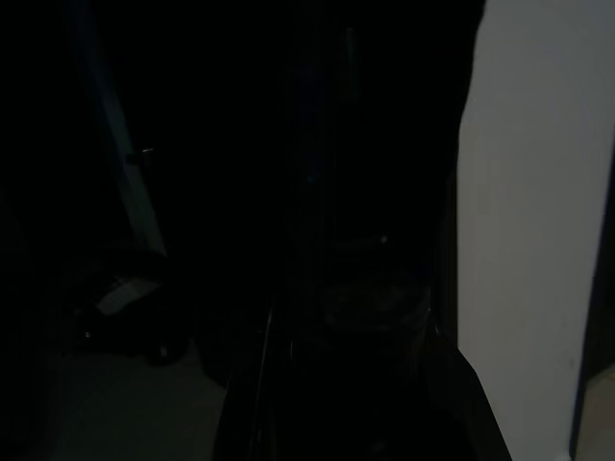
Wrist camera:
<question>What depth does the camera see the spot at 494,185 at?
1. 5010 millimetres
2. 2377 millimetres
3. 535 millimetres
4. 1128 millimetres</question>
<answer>3</answer>
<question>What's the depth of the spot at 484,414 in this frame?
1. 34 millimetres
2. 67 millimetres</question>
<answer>2</answer>
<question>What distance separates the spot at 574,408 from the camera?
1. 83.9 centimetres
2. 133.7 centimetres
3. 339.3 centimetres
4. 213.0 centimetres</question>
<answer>1</answer>
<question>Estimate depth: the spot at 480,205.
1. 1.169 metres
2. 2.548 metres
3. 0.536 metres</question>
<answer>3</answer>
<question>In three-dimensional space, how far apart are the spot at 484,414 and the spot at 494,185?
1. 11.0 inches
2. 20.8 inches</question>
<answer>2</answer>
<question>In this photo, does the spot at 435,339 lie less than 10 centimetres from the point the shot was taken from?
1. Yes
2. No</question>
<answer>1</answer>
